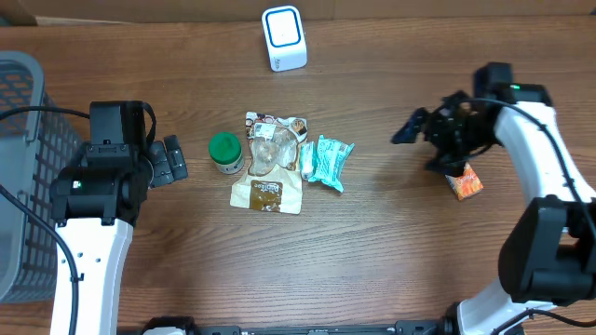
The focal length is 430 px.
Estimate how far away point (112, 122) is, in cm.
48.6
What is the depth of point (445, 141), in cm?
73.5
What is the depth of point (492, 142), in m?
0.69
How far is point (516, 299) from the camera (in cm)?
50.1
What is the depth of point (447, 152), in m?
0.74
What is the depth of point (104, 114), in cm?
48.5
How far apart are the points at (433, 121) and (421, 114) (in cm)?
2.8
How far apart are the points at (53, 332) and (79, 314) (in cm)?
2.8
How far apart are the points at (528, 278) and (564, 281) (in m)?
0.04
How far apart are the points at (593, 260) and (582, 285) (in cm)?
3.2
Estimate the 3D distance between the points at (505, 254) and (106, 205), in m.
0.46
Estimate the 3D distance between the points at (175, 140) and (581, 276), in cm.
55.5
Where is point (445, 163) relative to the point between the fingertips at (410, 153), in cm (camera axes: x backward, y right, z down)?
7.2, 4.5, 2.1
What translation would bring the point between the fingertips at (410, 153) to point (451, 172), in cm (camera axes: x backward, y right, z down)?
4.7, 6.4, 3.8
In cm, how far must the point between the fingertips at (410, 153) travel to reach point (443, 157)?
9.2
